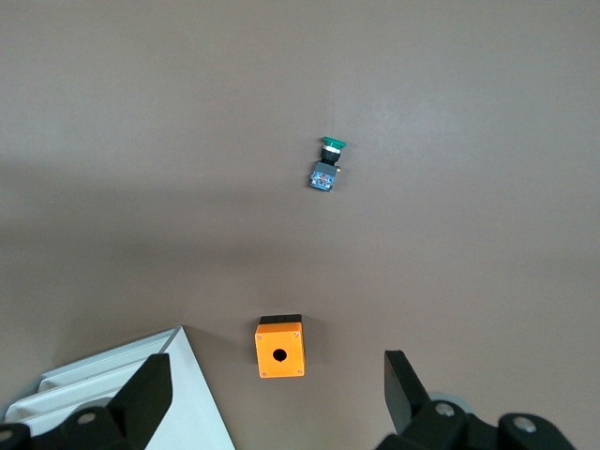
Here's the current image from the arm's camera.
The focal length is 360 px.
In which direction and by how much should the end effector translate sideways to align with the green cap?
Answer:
6cm right.
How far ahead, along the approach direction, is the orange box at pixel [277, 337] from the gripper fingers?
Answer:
39cm.
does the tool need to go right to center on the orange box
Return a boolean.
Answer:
False
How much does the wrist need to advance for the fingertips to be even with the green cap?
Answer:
40cm.
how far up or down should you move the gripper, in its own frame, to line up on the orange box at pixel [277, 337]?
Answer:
16cm down.
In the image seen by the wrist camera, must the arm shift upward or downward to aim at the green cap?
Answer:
Up.
